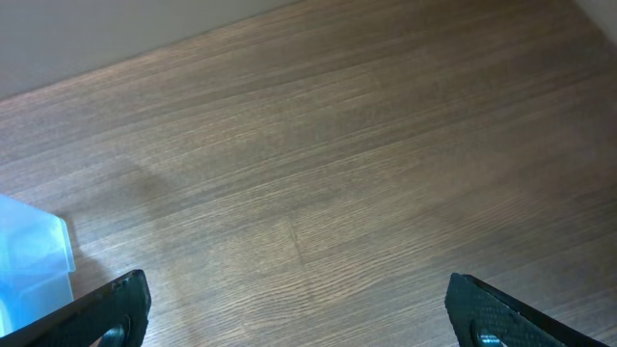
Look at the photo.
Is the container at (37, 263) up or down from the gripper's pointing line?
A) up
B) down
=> B
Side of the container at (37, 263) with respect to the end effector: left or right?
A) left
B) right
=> A
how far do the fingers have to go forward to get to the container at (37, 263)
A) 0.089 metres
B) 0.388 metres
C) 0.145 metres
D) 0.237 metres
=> C
